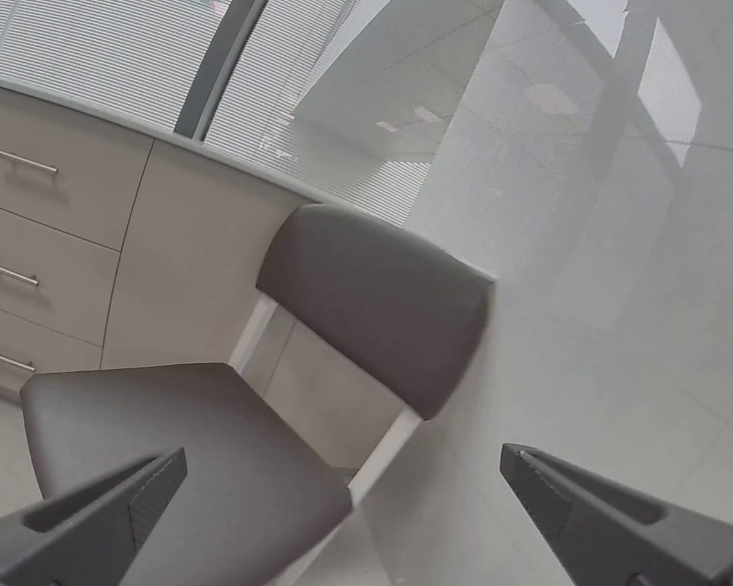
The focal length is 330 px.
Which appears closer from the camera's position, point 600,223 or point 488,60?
point 600,223

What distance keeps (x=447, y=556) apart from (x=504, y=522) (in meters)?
0.185

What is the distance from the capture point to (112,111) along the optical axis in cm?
42.9

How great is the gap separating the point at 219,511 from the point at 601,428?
58.9 cm

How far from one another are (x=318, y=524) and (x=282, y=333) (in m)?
0.405

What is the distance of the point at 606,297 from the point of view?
0.545 m

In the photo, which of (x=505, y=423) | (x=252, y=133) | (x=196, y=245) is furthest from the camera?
(x=252, y=133)

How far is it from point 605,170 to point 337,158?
778 mm

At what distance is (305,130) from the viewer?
975 millimetres

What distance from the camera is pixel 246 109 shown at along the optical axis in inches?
35.09

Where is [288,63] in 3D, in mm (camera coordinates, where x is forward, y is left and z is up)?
(872, 229, 705)

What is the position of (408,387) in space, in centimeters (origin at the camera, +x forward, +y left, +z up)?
(43.2, -5.7, -12.5)

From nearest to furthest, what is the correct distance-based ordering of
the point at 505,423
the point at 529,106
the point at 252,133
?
the point at 505,423, the point at 529,106, the point at 252,133

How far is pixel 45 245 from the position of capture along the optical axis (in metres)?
0.458

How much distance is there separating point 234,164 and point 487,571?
928 mm

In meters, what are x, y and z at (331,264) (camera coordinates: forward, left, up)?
(0.512, 0.054, 0.044)

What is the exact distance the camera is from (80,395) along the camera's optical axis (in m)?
0.335

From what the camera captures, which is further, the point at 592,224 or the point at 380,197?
the point at 380,197

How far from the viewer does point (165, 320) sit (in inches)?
23.67

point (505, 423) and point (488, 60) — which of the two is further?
point (488, 60)

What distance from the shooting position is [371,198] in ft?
3.804

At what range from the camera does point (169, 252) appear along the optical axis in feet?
1.816

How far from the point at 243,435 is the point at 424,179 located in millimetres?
1082
